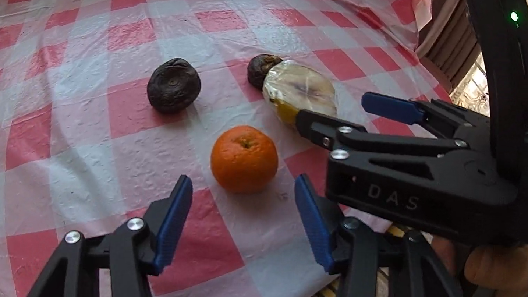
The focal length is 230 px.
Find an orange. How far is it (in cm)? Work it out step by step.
Position in the image: (244, 156)
Edges: (244, 125), (244, 193)
Size in pixels = 193 - 125 = 68 px
Actual size ≈ 3.9 cm
Depth = focal length × actual size / size in pixels = 230 × 3.9 / 68 = 13.2 cm
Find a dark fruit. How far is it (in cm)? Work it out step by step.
Position in the image: (174, 84)
Edges: (149, 101), (197, 72)
Size in pixels = √((197 - 149)² + (101 - 72)²) = 56 px
Actual size ≈ 4.0 cm
Depth = focal length × actual size / size in pixels = 230 × 4.0 / 56 = 16.4 cm
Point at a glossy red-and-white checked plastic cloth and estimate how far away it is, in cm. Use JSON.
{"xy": [62, 28], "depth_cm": 21.5}
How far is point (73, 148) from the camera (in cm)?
13.1
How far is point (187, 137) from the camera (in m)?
0.157
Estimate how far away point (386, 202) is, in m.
0.067
